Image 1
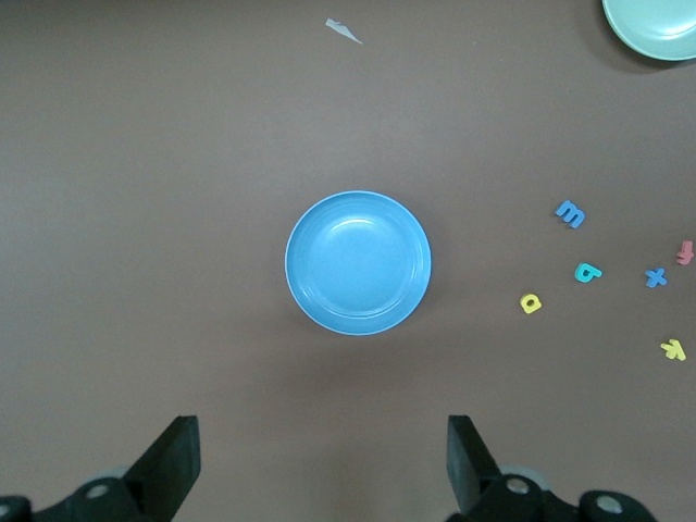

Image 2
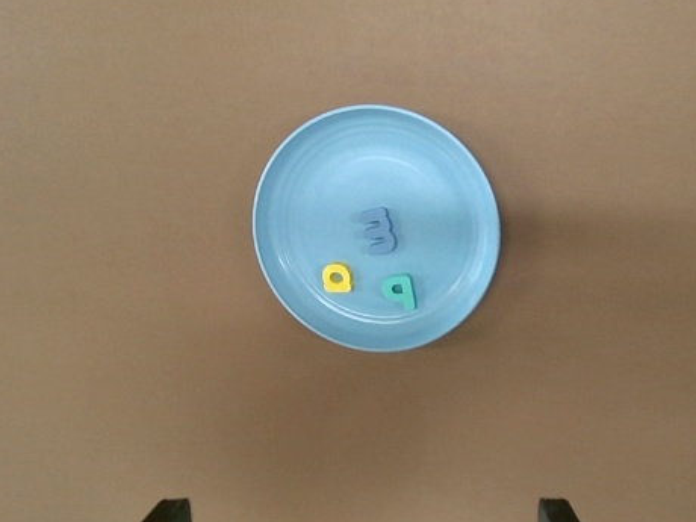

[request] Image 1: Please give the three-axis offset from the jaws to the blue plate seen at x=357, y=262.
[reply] 1.9 centimetres right, 2.9 centimetres up, 42.9 centimetres forward
